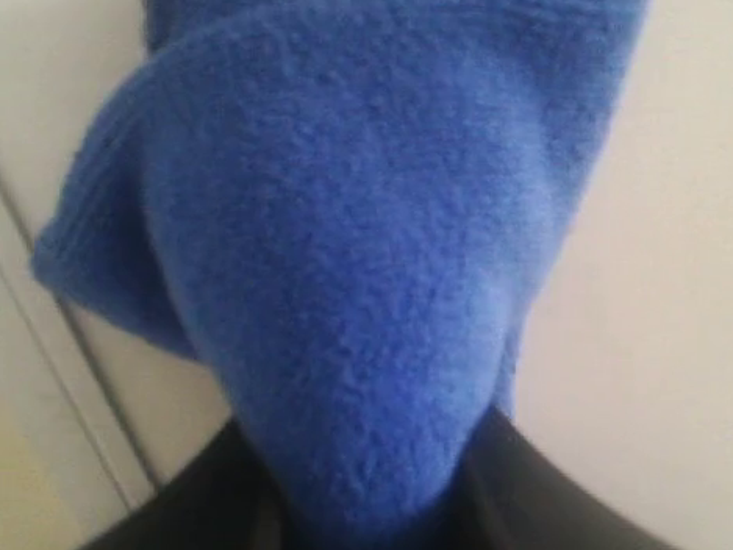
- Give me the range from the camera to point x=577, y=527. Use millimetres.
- 73 mm
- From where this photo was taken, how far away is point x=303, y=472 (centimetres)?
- 8.5 cm
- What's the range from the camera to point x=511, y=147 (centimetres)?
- 9.0 cm
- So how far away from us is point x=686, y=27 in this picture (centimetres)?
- 11.0 cm
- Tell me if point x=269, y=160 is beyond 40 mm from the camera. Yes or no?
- Yes
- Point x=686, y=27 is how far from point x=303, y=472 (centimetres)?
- 8.1 cm
